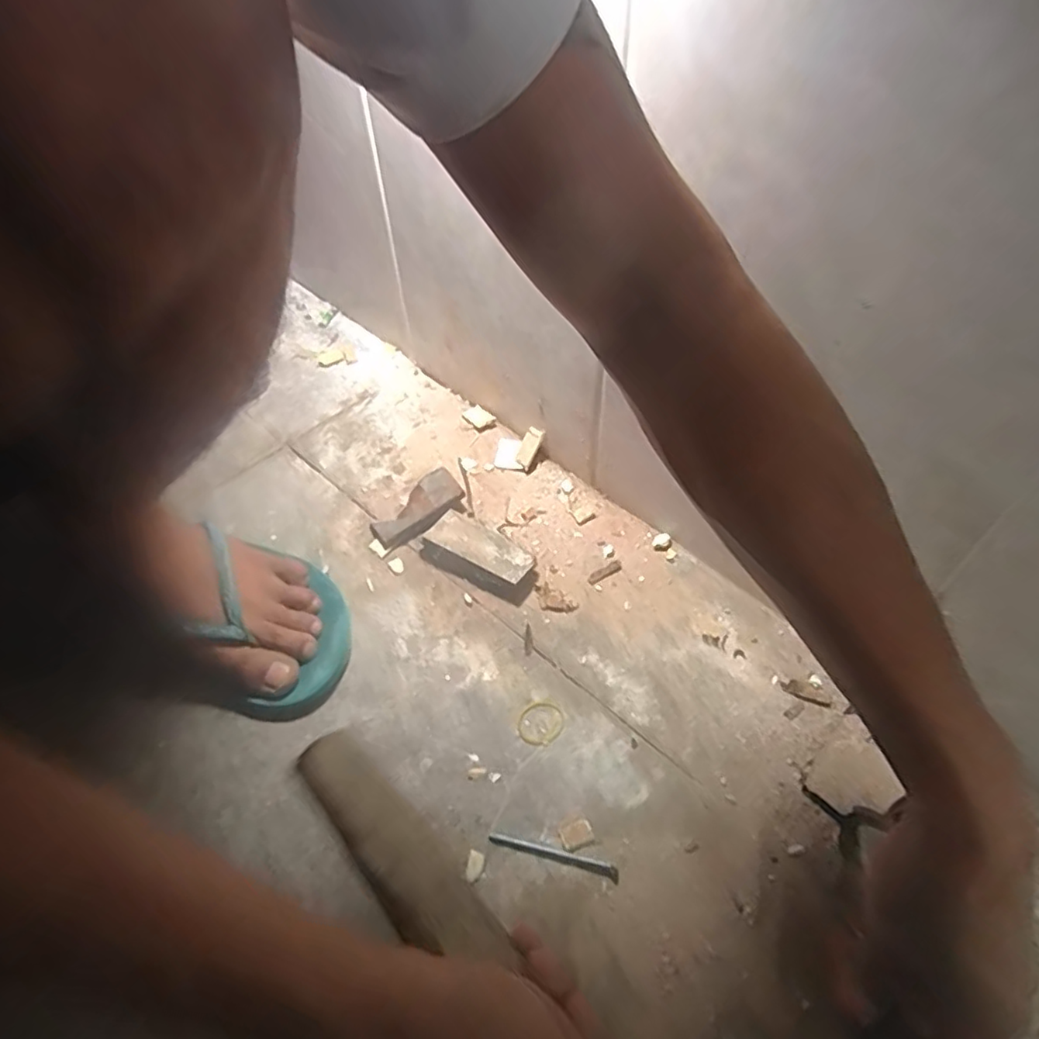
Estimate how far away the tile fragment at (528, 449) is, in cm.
55.3
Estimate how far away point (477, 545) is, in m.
0.477
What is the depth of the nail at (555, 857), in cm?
35.8
